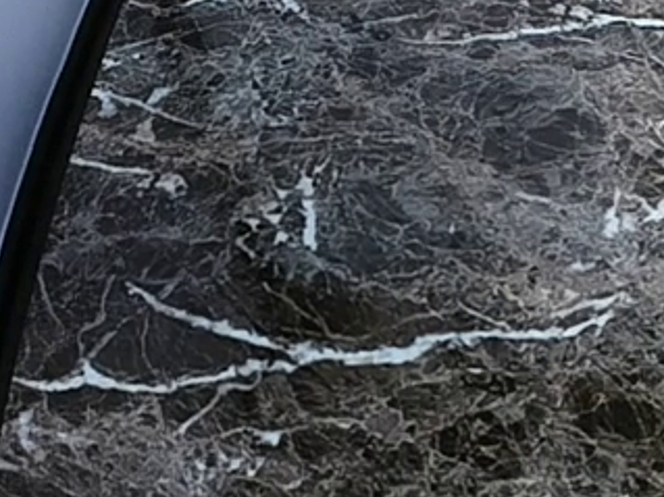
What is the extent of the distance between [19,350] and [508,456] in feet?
0.76

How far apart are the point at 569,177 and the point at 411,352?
12.1 centimetres

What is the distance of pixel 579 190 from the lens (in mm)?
341

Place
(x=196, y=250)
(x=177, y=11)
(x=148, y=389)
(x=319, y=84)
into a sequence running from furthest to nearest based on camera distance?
(x=177, y=11)
(x=319, y=84)
(x=196, y=250)
(x=148, y=389)

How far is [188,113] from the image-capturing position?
368 millimetres

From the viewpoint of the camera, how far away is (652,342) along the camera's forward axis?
0.31 metres

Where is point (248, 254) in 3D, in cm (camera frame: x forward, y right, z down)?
(33.5, -3.9, 0.3)

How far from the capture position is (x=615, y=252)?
328 millimetres

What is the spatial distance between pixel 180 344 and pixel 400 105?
164 mm

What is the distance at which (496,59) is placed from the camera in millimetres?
374

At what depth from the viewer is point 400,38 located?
1.253ft

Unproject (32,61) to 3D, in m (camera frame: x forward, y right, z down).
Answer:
(0.389, -0.178, -0.110)

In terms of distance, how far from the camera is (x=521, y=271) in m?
0.33

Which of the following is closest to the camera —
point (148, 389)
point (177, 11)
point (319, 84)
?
point (148, 389)

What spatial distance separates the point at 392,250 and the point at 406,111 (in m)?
0.08

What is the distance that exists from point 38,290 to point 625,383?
0.28 metres

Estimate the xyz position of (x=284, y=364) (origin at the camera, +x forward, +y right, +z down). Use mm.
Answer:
(314, -21, 52)

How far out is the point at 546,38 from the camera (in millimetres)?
379

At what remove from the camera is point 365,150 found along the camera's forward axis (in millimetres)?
355

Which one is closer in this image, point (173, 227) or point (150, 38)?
point (173, 227)

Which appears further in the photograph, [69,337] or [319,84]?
[319,84]

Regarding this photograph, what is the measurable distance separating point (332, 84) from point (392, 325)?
0.14 meters

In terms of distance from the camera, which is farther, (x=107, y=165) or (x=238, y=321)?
(x=107, y=165)
